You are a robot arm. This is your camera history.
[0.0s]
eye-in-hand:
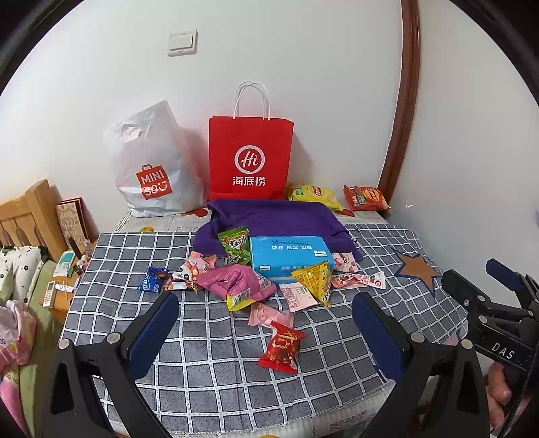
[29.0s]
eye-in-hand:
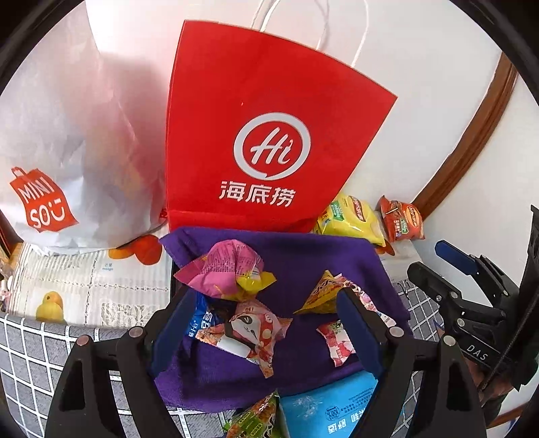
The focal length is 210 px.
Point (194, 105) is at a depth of 15.2 centimetres.
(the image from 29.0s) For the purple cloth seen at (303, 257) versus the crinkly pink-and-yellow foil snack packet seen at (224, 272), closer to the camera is the crinkly pink-and-yellow foil snack packet.
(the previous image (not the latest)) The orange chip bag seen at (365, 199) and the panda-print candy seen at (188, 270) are 66.5 centimetres apart.
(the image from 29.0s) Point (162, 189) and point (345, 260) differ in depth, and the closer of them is point (162, 189).
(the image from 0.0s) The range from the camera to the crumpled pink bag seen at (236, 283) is 32.1 centimetres.
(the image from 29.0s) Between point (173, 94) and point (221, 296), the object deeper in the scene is point (221, 296).
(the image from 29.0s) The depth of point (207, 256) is 20.8 centimetres.
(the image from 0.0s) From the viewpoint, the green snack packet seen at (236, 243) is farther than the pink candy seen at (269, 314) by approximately 7.1 centimetres.
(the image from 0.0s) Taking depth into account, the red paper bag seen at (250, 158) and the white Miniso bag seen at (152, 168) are 27.4 centimetres apart.
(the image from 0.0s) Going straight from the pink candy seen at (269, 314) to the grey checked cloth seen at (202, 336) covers 11.1 centimetres.
